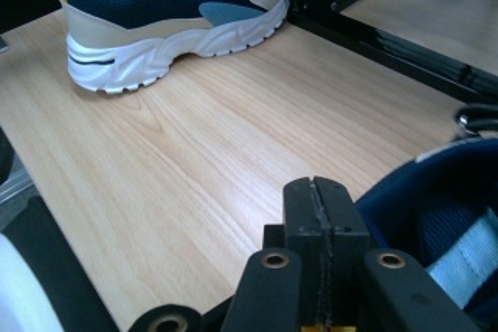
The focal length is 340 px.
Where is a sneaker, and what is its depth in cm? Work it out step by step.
Location: (129, 34)
Endpoints: (69, 46), (247, 46)
Apparent span = 247 - 69 = 178 px
Actual span: about 15.6 cm
Depth = focal length * actual span / apparent span = 340 * 15.6 / 178 = 29.8 cm
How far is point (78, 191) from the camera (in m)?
0.250
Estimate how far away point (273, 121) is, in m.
0.272
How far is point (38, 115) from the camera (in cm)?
30.7
